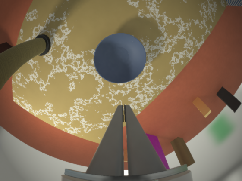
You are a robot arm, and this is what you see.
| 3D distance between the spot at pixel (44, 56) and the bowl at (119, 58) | 33.1 centimetres |
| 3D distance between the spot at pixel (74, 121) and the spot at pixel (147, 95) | 45.9 centimetres |
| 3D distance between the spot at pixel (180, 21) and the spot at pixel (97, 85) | 47.2 centimetres |
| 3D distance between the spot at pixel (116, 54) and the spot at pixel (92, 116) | 36.8 centimetres |
